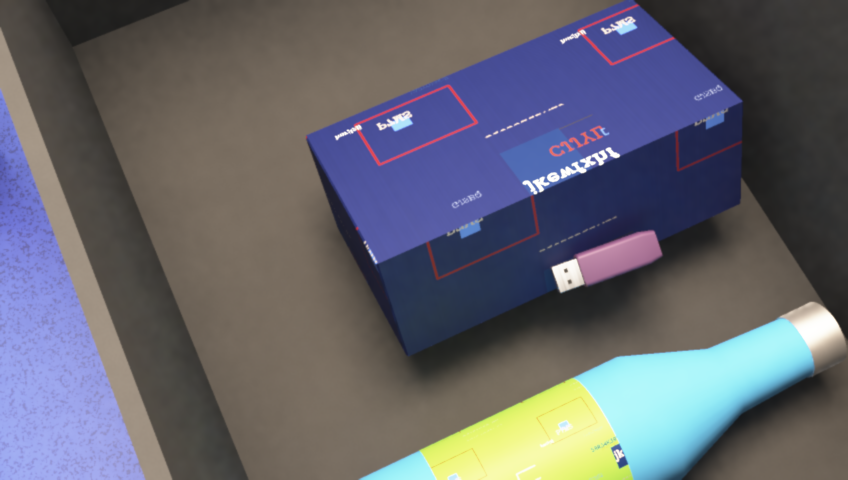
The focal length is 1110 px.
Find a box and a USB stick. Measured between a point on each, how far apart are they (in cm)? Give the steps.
Box: at (527, 168), depth ≈ 47.7 cm
USB stick: at (607, 261), depth ≈ 49.6 cm
Gap in the image plane ≈ 5.5 cm
Depth gap = 49.6 - 47.7 = 1.9 cm
Total distance = sqrt(gap in the image plane^2 + depth gap^2) = sqrt(5.5^2 + 1.9^2) = 5.8 cm
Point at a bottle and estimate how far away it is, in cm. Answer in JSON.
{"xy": [634, 410], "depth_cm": 46.5}
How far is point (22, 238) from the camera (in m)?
0.571
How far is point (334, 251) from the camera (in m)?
0.561
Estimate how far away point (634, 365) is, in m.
0.480
